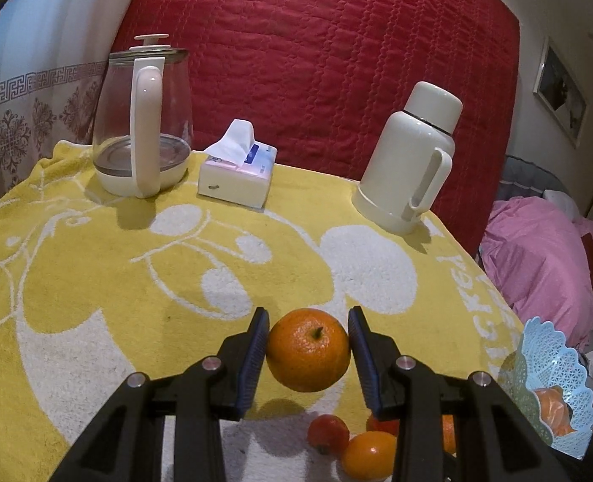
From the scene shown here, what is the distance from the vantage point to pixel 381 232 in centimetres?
38.8

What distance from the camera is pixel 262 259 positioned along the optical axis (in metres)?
0.264

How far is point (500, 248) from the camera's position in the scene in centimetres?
104.2

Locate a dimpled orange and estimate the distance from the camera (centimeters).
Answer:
[308, 349], 10.4 centimeters

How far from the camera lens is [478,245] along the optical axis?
3.598ft

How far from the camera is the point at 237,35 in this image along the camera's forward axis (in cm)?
63.6

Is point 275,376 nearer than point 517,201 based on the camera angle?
Yes

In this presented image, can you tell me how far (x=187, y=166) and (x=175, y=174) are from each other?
0.065 m

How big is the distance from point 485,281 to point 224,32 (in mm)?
991

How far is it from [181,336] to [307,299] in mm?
122

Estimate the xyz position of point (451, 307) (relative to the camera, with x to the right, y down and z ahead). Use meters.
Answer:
(0.203, 0.086, 0.290)

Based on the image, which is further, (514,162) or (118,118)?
(514,162)

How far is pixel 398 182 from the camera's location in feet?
1.214

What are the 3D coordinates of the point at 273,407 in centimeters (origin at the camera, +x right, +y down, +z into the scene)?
(-1.8, 11.5, 15.4)

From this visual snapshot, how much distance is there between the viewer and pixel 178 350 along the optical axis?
0.167 m

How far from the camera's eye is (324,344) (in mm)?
106

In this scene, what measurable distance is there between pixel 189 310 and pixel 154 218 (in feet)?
0.439

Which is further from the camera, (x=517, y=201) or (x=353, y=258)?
(x=517, y=201)
